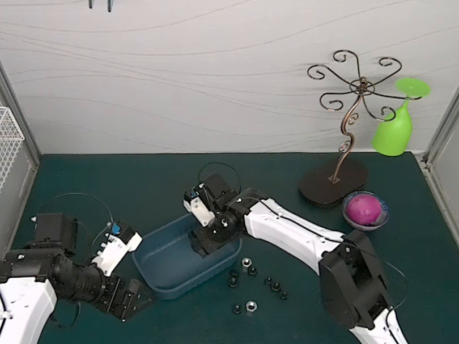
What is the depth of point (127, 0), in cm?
88.0
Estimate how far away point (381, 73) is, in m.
0.960
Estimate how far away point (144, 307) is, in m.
0.717
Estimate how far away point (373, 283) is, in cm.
63.9
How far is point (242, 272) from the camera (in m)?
0.995
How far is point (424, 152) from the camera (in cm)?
126.1
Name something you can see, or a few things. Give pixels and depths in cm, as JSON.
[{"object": "dark metal jewelry stand", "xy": [323, 191], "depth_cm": 113.6}, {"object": "green plastic goblet", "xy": [391, 137], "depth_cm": 96.7}, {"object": "black nut cluster", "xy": [234, 282], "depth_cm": 96.4}, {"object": "purple ball in bowl", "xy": [366, 211], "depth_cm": 102.1}]
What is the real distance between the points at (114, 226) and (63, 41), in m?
0.539
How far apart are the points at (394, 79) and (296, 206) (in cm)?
41.6
